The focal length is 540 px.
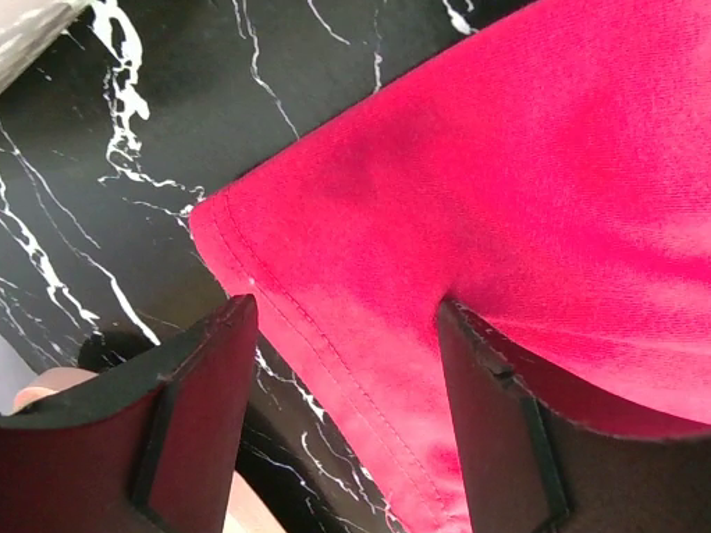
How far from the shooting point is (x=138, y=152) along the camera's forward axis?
177 mm

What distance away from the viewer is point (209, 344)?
10.7 cm

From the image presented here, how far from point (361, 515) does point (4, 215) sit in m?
0.209

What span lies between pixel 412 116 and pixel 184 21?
68mm

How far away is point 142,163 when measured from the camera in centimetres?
17.9

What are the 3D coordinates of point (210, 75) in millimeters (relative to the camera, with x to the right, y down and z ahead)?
(-40, -52, 146)

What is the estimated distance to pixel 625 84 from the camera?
0.321 ft

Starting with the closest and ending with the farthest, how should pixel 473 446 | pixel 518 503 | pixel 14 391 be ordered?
pixel 518 503, pixel 473 446, pixel 14 391

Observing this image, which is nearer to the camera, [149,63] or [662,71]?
[662,71]

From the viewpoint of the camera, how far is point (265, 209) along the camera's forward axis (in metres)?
0.158

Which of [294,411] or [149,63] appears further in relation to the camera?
[294,411]

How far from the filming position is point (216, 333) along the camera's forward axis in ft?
0.375

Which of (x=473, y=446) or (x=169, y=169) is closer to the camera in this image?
(x=473, y=446)

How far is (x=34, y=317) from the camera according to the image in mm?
289

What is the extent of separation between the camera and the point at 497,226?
0.126 metres

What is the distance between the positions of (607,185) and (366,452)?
4.99 inches

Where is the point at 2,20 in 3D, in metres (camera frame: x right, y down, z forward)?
(-0.065, -0.045, 0.096)

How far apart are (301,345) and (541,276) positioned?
0.084m

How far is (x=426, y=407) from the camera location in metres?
0.173

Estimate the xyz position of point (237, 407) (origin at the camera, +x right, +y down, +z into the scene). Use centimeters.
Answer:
(-2.8, 3.3, 12.9)

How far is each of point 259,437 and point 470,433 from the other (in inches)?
5.86

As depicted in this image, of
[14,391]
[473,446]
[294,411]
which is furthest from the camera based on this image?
[14,391]

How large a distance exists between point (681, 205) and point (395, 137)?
0.061 m
